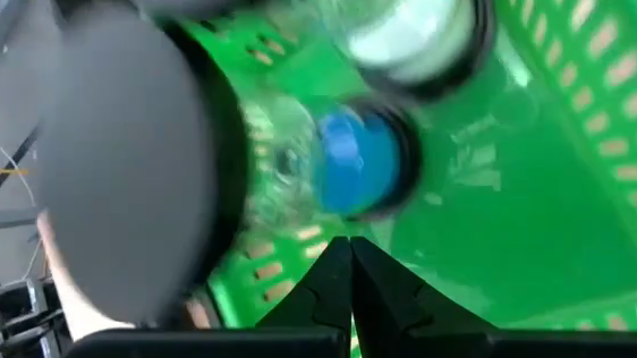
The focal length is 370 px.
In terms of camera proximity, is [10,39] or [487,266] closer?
[487,266]

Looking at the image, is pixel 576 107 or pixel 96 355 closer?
pixel 96 355

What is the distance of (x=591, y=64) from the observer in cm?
9.9

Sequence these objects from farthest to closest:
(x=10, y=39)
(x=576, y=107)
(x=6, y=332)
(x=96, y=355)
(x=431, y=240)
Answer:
(x=10, y=39) > (x=6, y=332) > (x=431, y=240) > (x=576, y=107) > (x=96, y=355)

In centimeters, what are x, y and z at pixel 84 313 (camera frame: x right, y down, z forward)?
(-15.9, 9.1, 24.2)

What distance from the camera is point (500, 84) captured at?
11.1 centimetres

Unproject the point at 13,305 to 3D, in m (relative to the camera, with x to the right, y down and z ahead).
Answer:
(-1.156, 0.478, 1.347)

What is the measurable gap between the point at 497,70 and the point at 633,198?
0.049m

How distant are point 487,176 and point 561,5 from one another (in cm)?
5.0

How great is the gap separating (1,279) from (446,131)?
2.613m

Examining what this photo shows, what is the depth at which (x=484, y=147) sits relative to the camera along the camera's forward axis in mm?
115

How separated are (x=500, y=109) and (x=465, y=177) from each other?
0.91 inches

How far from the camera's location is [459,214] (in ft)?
0.396

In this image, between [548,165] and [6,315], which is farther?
[6,315]

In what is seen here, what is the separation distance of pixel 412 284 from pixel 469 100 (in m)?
0.068

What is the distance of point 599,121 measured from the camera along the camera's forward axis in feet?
0.325

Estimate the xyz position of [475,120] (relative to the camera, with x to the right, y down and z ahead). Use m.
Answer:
(0.049, -0.018, 0.115)

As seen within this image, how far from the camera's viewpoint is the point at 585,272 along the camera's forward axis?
0.101 metres

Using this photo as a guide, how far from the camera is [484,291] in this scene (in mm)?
118

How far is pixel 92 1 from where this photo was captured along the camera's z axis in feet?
0.529

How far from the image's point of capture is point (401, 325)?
0.060 metres

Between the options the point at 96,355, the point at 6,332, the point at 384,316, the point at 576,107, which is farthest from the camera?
the point at 6,332
